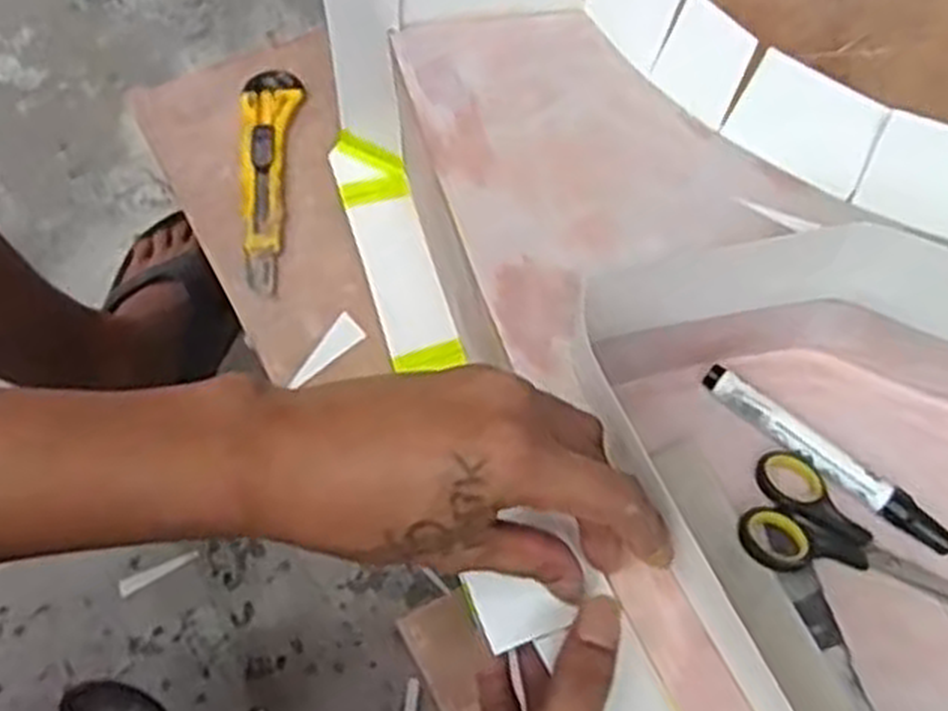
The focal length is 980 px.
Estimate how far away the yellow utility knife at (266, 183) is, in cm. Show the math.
Opposite edges: (286, 71), (254, 292)
Actual span parallel to the image plane ≈ 14.5 cm
Span in pixels = √((286 − 254)² + (292 − 71)²) = 223 px
Distance from the camera = focal length × actual span / span in pixels = 980 × 14.5 / 223 = 63.7 cm
